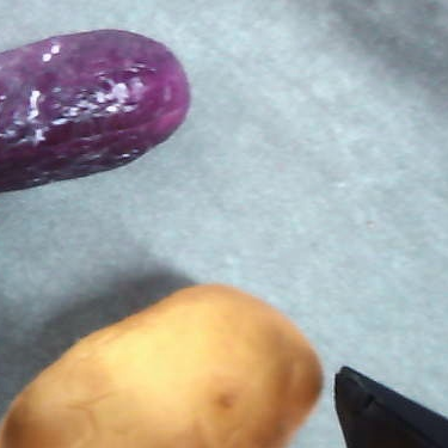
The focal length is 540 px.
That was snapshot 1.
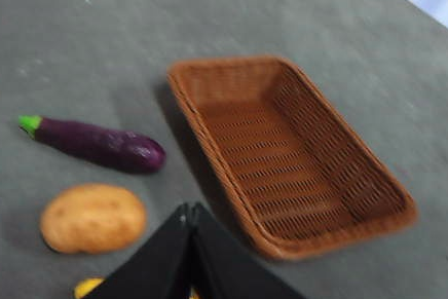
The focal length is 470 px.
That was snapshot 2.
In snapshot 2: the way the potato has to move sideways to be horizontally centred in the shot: right.
